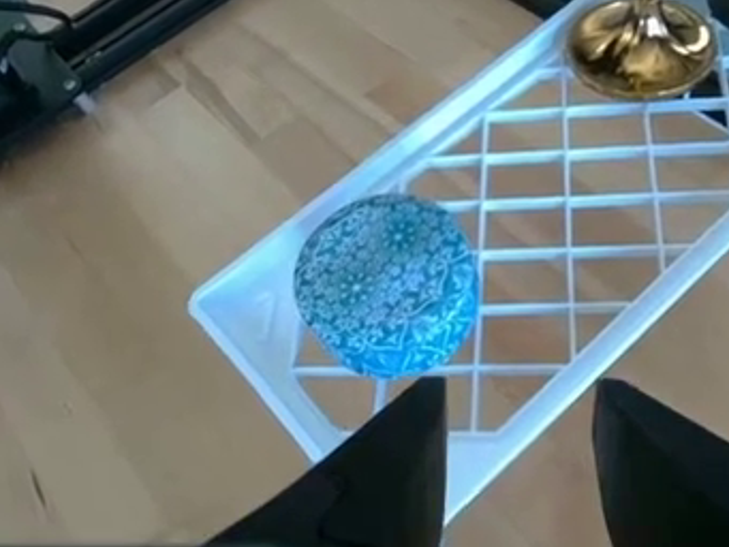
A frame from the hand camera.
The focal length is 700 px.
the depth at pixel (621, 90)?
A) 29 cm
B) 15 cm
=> A
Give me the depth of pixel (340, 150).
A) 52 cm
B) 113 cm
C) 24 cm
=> A
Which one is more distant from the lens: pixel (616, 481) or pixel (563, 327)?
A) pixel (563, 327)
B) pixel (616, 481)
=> A
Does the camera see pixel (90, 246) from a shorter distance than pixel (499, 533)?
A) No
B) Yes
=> A
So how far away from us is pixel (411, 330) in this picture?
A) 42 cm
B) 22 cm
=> B
